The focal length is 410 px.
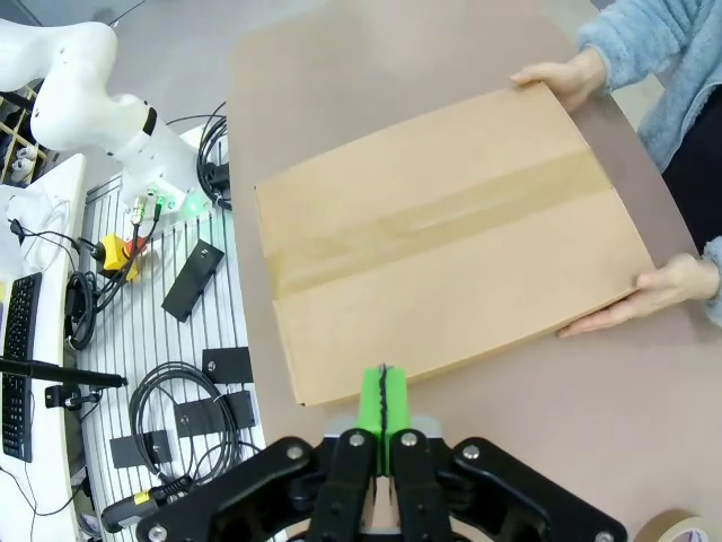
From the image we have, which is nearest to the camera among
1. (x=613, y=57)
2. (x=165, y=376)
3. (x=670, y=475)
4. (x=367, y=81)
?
(x=670, y=475)

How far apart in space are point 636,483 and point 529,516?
41.4 centimetres

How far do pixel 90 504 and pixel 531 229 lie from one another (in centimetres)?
94.8

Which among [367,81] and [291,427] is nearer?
[291,427]

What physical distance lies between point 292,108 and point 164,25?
275.4 cm

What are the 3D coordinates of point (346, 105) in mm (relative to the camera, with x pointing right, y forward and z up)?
(-22, 567, 265)

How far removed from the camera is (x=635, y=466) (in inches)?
13.58

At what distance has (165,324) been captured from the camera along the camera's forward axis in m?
0.699

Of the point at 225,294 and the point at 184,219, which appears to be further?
the point at 184,219

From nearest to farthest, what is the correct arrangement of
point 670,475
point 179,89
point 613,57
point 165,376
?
1. point 670,475
2. point 613,57
3. point 165,376
4. point 179,89

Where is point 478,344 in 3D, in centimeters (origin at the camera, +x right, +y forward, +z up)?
(10.0, 33.2, -5.4)

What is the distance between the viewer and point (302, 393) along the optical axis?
1.145 ft

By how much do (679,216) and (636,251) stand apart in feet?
0.627

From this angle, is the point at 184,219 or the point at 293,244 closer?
the point at 293,244

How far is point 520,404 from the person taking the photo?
1.311 ft

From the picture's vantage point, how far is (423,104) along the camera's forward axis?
53.8 cm

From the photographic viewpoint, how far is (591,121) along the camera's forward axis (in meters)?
0.473

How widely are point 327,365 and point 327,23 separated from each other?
63.1 cm

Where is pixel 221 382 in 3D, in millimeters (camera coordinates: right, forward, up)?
(-230, 623, -165)

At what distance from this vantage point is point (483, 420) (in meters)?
0.404

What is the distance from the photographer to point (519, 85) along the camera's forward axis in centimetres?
39.8

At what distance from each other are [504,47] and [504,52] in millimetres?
12

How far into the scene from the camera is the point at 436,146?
39.7cm
